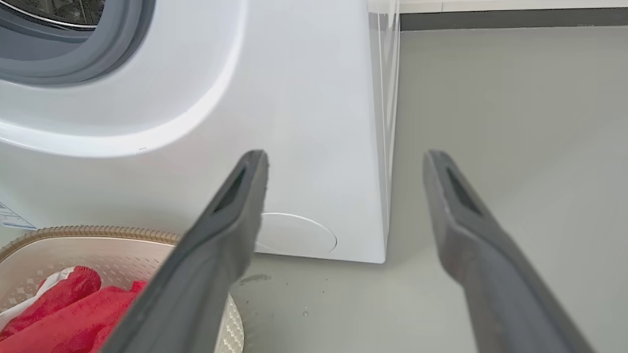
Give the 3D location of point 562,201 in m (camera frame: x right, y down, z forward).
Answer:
(0.359, 0.037, 0.545)

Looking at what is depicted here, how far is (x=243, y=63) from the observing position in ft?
0.928

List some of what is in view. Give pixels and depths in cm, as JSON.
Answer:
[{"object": "clothes", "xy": [61, 331], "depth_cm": 42.0}]

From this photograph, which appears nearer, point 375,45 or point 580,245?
point 375,45

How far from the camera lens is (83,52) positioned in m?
0.329

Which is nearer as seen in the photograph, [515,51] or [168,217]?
[168,217]

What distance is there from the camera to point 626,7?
709 mm

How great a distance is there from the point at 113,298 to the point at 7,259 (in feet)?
0.439

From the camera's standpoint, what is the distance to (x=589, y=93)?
2.153 feet

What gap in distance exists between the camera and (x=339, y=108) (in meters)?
0.302

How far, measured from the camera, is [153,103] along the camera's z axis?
368mm

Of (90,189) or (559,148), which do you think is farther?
(559,148)

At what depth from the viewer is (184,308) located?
70 mm

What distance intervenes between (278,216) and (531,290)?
0.394 metres

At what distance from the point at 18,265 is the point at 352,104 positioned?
44.9 centimetres

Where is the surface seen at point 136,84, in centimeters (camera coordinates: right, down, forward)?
(-15.9, -8.3, 35.3)

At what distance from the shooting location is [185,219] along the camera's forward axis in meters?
0.501

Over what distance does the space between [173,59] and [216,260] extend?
0.284m
